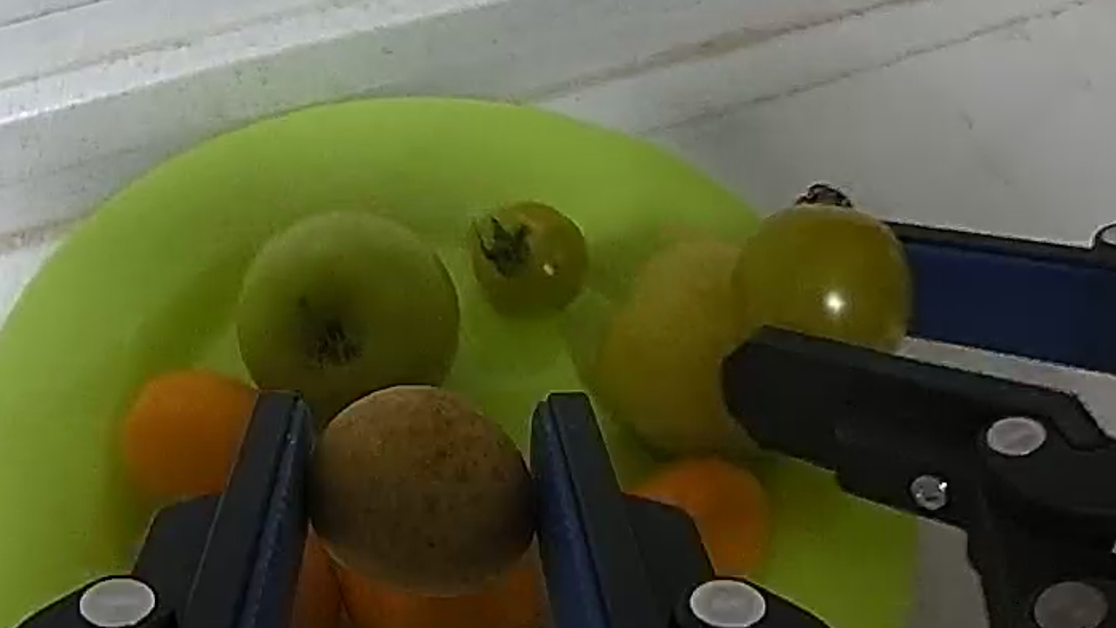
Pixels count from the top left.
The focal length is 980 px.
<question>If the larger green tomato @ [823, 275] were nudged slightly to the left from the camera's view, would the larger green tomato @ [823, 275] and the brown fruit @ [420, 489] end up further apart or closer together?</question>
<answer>Closer together</answer>
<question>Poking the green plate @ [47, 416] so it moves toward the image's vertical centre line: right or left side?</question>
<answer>Left</answer>
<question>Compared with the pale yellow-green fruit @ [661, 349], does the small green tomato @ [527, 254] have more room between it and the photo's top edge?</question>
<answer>No</answer>
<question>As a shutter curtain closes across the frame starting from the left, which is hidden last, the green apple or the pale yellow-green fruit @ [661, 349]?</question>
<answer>The pale yellow-green fruit</answer>
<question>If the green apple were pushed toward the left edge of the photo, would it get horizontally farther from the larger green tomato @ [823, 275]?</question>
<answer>Yes</answer>
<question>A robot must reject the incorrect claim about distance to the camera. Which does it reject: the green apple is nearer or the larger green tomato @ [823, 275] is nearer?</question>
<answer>The green apple is nearer</answer>
